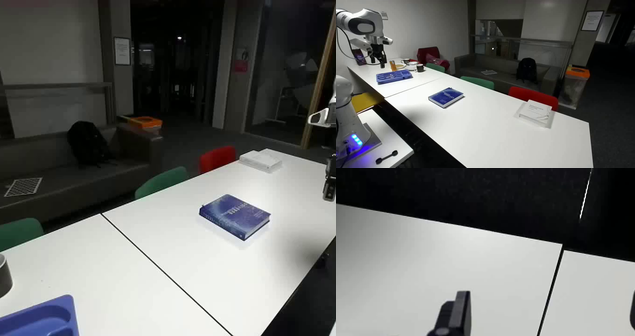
What's the distance from my viewpoint to the point at <337, 256>?
roughly 456 millimetres
What's the distance to the point at <632, 277> from the camera position?
roughly 615 millimetres
Along the viewing direction, how far away is the point at <593, 240>?
roughly 1642 millimetres
What distance separates the point at <353, 313> from the point at <354, 306>?
roughly 12 millimetres
How much distance lies between the point at <539, 219> and the point at <593, 240>, point to point?
roughly 357 millimetres
